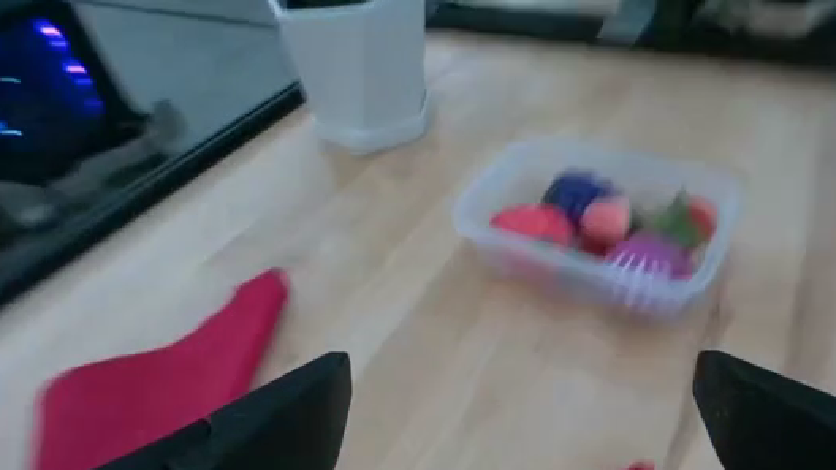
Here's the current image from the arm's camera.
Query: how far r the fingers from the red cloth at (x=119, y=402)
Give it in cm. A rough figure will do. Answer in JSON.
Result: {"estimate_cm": 31}
